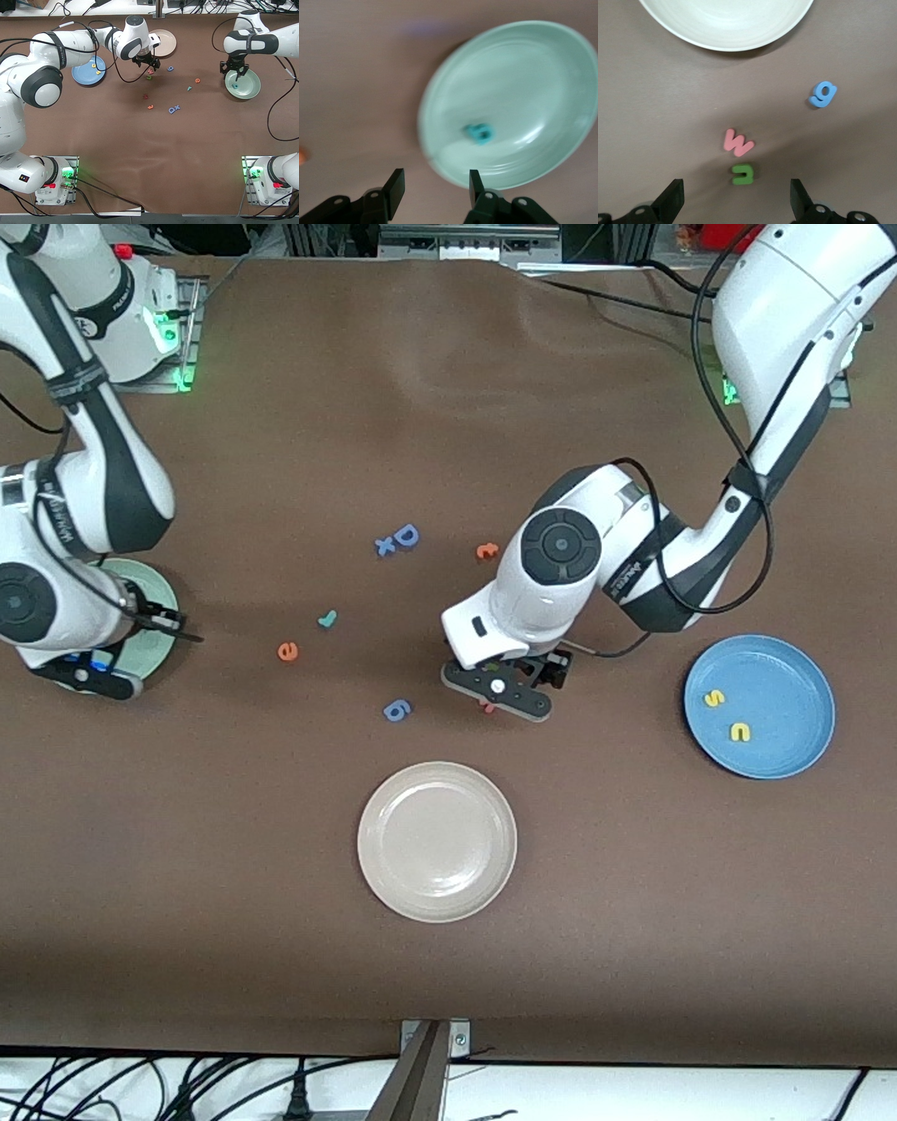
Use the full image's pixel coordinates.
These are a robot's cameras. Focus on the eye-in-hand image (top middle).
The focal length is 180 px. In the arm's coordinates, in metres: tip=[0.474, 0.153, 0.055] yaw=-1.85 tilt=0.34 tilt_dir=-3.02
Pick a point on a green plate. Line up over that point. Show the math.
Green plate: at (542, 88)
Spot straight below the gripper: (435, 154)
Error right in the image ≈ 0.126 m
Error up in the image ≈ 0.061 m
Image right, in the arm's axes = (cos(yaw), sin(yaw)) = (cos(-1.85), sin(-1.85)) = (-0.276, -0.961)
Image up, in the arm's axes = (-sin(yaw), cos(yaw)) = (0.961, -0.276)
Move = error right × image right + error up × image up = 0.126 × (-0.276, -0.961) + 0.061 × (0.961, -0.276) = (0.024, -0.138) m
Goal = tip + move = (0.474, 0.153) + (0.024, -0.138) = (0.498, 0.015) m
Distance to move = √(0.024² + (-0.138)²) = 0.140 m
Already lined up (within 0.02 m)? 0.140 ≥ 0.02, so no
